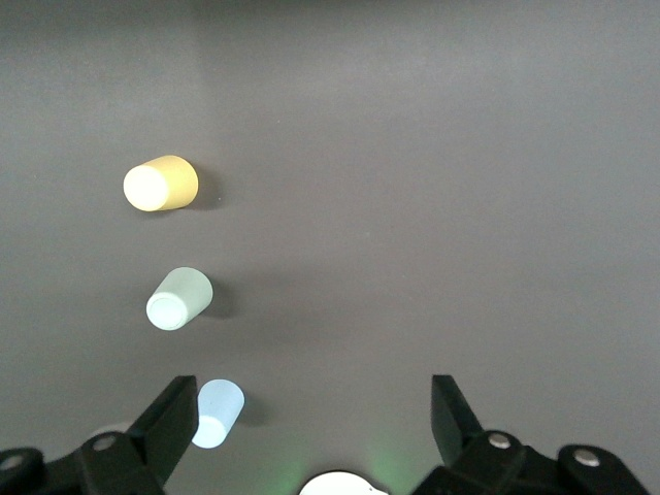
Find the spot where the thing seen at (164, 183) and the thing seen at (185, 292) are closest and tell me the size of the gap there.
9.8 centimeters.
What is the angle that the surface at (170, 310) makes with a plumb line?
84°.
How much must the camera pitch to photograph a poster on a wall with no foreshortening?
75°.
